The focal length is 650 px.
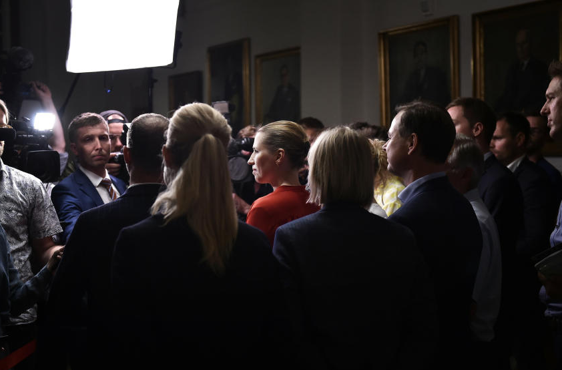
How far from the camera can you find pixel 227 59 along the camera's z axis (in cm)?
953

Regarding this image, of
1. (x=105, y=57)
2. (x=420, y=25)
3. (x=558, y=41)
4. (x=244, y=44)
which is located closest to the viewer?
(x=105, y=57)

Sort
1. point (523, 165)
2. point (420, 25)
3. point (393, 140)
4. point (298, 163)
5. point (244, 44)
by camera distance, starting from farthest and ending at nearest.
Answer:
point (244, 44) > point (420, 25) > point (523, 165) > point (298, 163) > point (393, 140)

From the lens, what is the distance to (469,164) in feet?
10.1

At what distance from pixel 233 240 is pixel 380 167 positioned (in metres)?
1.70

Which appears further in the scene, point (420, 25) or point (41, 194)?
point (420, 25)

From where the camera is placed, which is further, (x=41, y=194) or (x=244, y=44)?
(x=244, y=44)

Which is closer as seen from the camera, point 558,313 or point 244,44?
point 558,313

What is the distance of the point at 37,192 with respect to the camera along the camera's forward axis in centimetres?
300

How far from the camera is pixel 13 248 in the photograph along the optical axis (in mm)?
2913

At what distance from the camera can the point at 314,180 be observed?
2.16m

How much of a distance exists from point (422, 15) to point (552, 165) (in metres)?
2.47

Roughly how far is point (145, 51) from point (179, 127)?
1997mm

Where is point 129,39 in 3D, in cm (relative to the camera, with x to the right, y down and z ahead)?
(-88, -84, 374)

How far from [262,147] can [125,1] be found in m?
1.39

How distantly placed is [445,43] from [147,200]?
514 centimetres

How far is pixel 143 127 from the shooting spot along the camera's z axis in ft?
7.14

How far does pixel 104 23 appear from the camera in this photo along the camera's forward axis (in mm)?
3724

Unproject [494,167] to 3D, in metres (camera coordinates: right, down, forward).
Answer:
(1.22, -0.10, 3.74)

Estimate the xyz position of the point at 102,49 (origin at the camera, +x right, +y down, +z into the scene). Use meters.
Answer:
(-1.03, -0.78, 3.72)

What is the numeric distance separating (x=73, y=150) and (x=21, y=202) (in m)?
1.04

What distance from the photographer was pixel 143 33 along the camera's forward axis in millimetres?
3753

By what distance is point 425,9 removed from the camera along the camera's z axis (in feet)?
22.2
